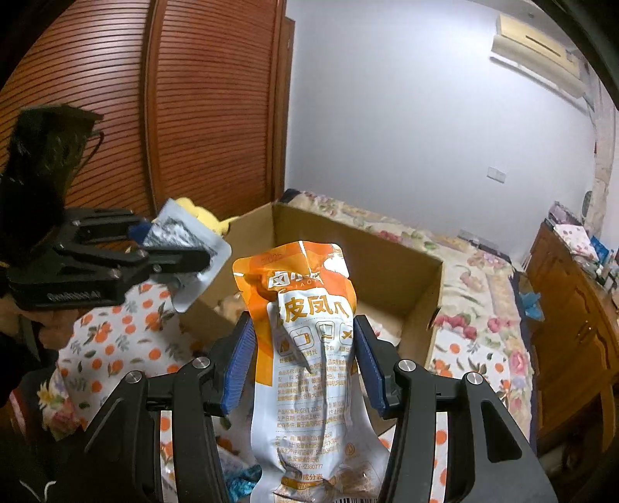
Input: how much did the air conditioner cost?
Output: Can't tell from a photo.
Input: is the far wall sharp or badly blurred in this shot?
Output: It's reasonably sharp, with its edges easy to make out.
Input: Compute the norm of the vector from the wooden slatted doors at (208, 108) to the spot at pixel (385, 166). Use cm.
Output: 155.0
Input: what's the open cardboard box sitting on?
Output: It's sitting on the bed with the patterned bedding.
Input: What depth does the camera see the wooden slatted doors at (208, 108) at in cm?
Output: 79.5
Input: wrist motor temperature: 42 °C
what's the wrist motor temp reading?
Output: The wrist motor temperature reads 42 °C.
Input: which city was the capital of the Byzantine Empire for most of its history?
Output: Constantinople was its capital for most of its history.
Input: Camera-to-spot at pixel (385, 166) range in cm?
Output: 186.7
